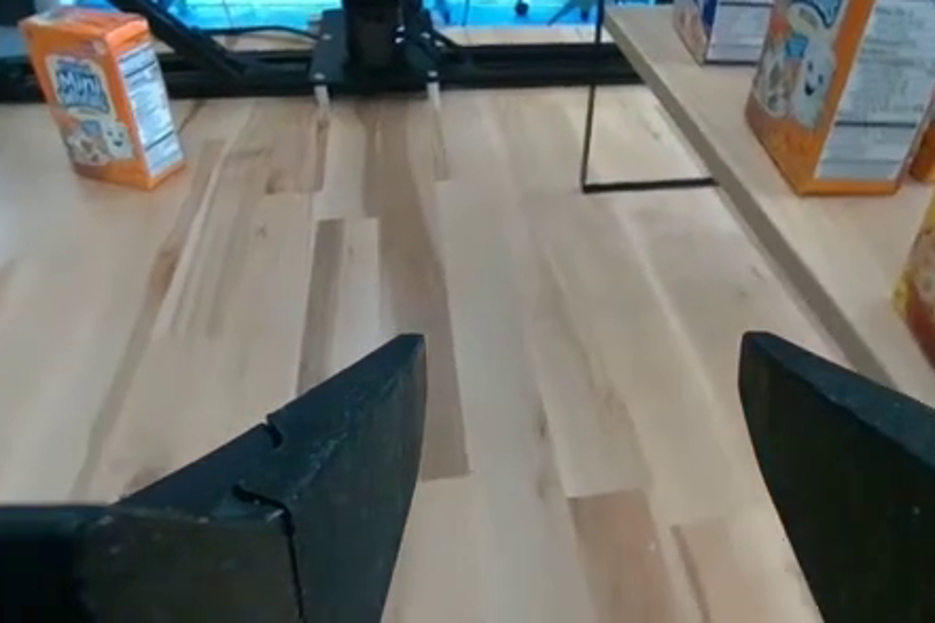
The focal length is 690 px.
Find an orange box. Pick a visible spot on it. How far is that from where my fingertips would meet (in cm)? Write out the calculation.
Where the fingertips would meet: pixel (593, 358), depth ~ 10.9 cm
Orange box: pixel (92, 49), depth ~ 46.4 cm
Ahead = object depth - fingertip depth = 46.4 - 10.9 = 35.5 cm
Right of the fingertips ~ -30.7 cm
Down from the fingertips ~ -14.9 cm
Straight-line distance = sqrt(ahead**2 + right**2 + down**2) = sqrt(35.5**2 + (-30.7)**2 + (-14.9)**2) = 49.2 cm
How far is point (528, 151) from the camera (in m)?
0.602
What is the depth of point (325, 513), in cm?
6.7
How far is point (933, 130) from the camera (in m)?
0.273
